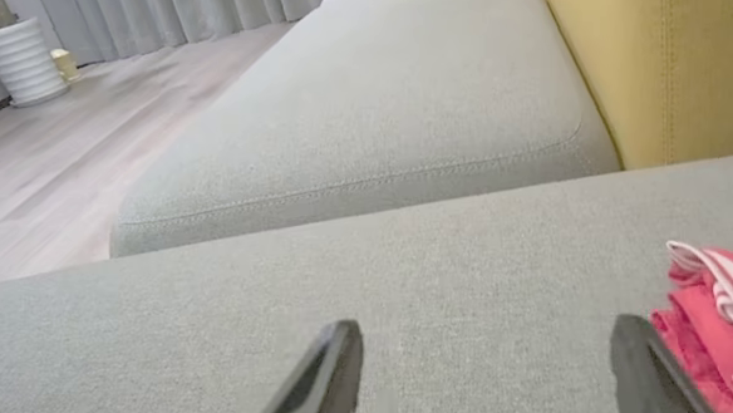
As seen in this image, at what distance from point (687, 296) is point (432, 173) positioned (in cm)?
39.5

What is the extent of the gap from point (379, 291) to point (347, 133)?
0.367 m

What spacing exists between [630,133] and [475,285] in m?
0.349

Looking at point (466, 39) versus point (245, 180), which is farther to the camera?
point (466, 39)

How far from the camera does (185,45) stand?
4006 mm

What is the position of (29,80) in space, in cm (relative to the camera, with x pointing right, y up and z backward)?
(-166.2, 60.9, -350.2)

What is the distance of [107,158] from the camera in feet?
7.412

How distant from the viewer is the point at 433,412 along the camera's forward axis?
0.833ft

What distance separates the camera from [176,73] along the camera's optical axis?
3.337m

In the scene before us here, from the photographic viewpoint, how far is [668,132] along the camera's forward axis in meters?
0.531

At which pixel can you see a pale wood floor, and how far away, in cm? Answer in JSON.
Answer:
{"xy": [26, 190], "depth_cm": 217.0}

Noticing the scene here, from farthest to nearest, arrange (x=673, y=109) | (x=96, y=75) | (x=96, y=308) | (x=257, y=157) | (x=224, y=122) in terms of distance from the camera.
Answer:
1. (x=96, y=75)
2. (x=224, y=122)
3. (x=257, y=157)
4. (x=673, y=109)
5. (x=96, y=308)

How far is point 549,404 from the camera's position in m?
0.238

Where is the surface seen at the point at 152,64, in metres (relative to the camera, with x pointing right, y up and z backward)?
(-1.128, 0.747, -3.695)

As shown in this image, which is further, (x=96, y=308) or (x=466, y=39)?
(x=466, y=39)

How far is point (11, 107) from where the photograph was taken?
142.39 inches

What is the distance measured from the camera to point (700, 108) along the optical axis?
19.74 inches

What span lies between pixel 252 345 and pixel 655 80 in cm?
40.9

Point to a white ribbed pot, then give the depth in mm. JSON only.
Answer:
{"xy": [15, 62], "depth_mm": 3463}
